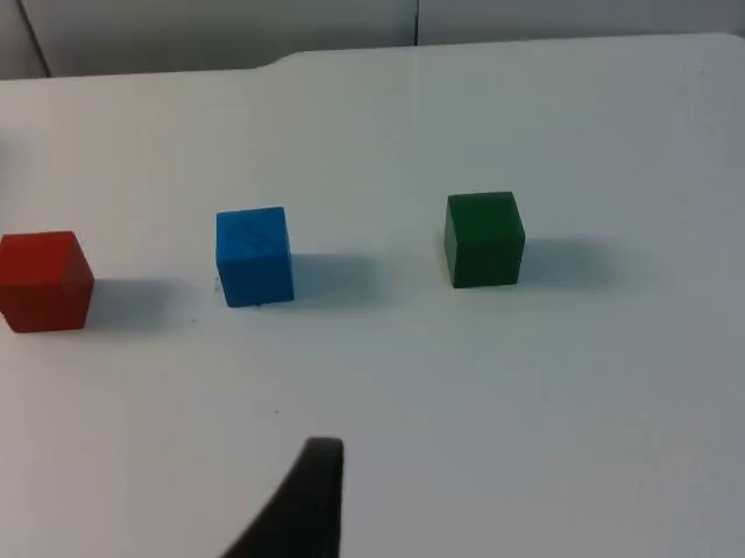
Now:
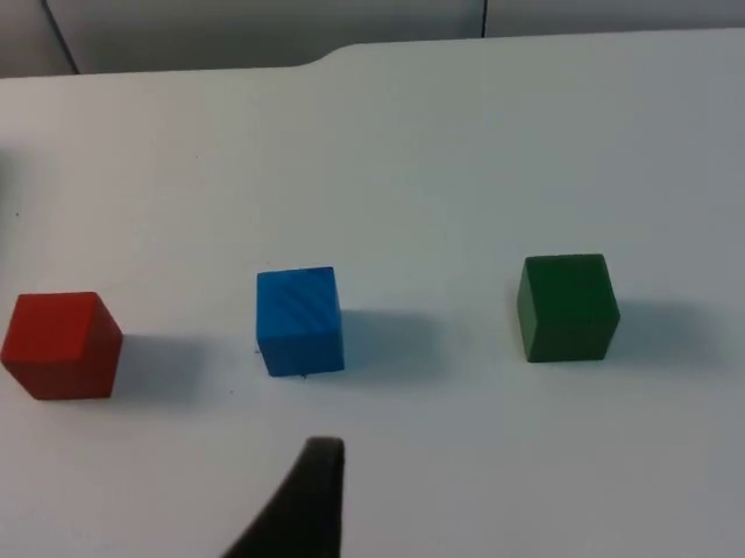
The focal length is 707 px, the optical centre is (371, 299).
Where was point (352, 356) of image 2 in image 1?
[301, 289]
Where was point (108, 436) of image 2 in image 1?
[83, 358]
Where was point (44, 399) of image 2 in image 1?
[23, 332]
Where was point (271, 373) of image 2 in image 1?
[230, 304]
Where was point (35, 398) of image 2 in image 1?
[15, 331]
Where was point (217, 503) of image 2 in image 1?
[181, 405]
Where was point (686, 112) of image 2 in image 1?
[587, 97]
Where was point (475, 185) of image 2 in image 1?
[408, 156]
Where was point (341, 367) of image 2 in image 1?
[291, 298]
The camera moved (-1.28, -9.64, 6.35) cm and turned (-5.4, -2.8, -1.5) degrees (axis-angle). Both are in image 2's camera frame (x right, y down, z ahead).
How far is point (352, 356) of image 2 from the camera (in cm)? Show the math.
In image 1: (301, 289)
Lens distortion: small
Corrected for the turn = (301, 289) rotated by (5.4, 2.8, 1.5) degrees = (337, 221)
Parallax in y = 221 - 356 = -135 px
Pixels from centre = 221 - 299 = -78 px
Depth = (focal length · move down - pixels from centre · move ahead) / parallax = (707 · (-9.64) - (-78) · 6.35) / (-135) = (-6815.48 - (-495.3)) / (-135) = -6320.18 / (-135) = 46.8 cm
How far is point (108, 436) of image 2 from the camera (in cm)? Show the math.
In image 1: (83, 358)
Lens distortion: small
Corrected for the turn = (83, 358) rotated by (5.4, 2.8, 1.5) degrees = (123, 284)
Parallax in y = 284 - 436 = -152 px
Pixels from centre = 284 - 299 = -15 px
Depth = (focal length · move down - pixels from centre · move ahead) / parallax = (707 · (-9.64) - (-15) · 6.35) / (-152) = (-6815.48 - (-95.25)) / (-152) = -6720.23 / (-152) = 44.2 cm
